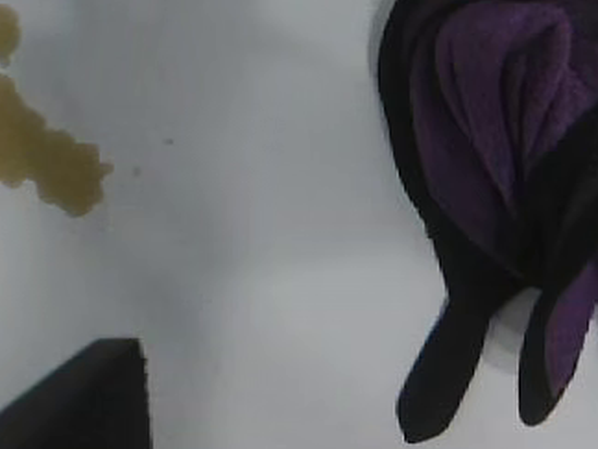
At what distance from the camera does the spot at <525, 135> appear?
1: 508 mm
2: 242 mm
2

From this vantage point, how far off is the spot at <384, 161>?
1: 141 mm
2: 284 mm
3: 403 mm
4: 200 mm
2

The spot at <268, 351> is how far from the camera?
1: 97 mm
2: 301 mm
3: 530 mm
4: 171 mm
2

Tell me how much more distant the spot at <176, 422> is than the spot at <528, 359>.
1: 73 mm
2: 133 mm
1

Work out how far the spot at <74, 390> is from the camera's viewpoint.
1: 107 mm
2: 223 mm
1

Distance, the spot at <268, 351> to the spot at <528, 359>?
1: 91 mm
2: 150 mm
1

